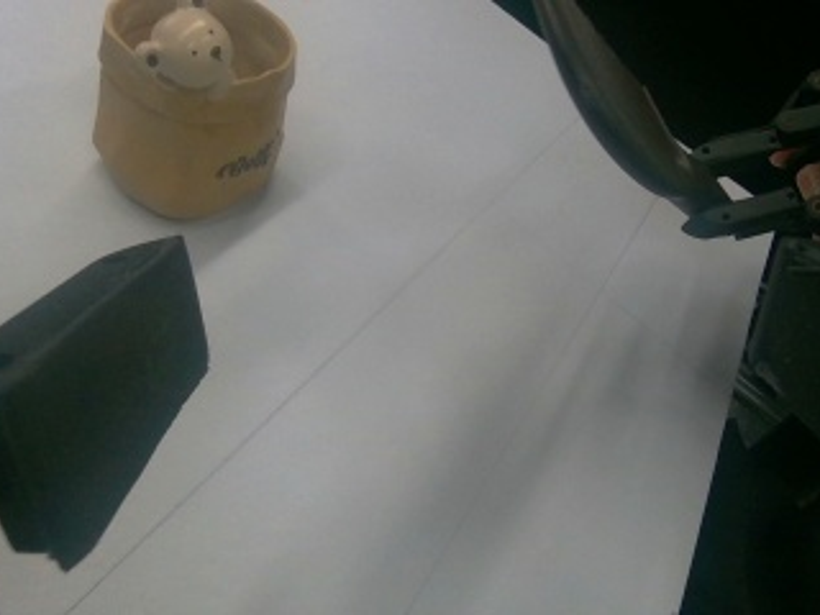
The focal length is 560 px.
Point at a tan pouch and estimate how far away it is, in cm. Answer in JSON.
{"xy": [193, 131], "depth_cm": 22.9}
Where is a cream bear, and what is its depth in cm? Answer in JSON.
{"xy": [183, 52], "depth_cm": 19.5}
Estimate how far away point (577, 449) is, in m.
0.29
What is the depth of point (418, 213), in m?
0.34
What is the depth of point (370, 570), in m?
0.22
